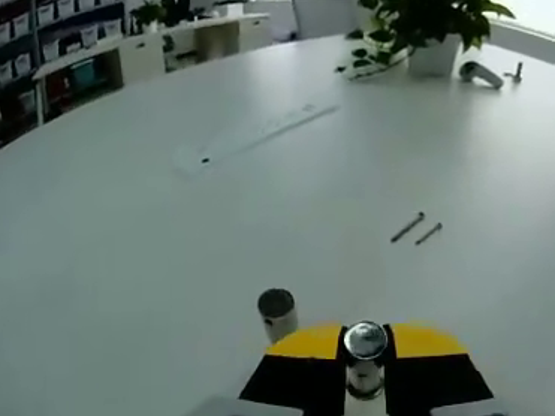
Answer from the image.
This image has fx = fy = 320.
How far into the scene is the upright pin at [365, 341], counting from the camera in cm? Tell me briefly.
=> 9.3 centimetres or so.
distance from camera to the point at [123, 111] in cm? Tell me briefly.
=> About 61.9 centimetres.
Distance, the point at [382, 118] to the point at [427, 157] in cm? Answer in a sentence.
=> They're about 13.7 centimetres apart.
